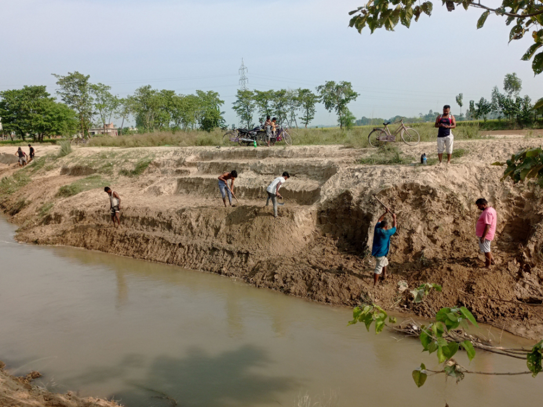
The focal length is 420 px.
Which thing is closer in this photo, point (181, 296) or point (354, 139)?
point (181, 296)

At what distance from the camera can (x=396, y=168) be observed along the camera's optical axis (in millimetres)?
10180

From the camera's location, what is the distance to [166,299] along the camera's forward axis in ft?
27.3

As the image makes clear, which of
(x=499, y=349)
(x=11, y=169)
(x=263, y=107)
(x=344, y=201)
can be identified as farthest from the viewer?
(x=263, y=107)

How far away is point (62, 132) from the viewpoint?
38.9 meters

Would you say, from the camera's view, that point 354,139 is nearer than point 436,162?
No

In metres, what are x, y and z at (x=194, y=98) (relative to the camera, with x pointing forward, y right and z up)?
(38.71, -7.22, 9.81)

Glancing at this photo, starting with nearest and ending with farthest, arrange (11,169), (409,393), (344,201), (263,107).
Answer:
(409,393)
(344,201)
(11,169)
(263,107)

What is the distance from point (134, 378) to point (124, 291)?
3.52 metres

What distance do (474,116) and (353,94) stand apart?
1609 centimetres

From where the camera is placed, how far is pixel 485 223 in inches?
285

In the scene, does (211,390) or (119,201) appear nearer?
(211,390)

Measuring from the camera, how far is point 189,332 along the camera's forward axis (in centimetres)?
688

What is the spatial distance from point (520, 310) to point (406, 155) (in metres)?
5.25

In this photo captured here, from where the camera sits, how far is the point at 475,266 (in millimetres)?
7720

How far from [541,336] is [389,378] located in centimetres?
271

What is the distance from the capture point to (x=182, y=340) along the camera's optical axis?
6570 millimetres

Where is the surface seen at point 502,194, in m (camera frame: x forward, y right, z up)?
(8.78, 4.74, 0.18)

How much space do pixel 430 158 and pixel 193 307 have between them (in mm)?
6783

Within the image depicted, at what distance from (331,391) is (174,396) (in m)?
1.95

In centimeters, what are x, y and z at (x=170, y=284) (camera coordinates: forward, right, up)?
(918, -224, -180)

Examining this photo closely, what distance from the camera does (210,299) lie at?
833cm

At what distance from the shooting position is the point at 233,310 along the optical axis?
7.85m
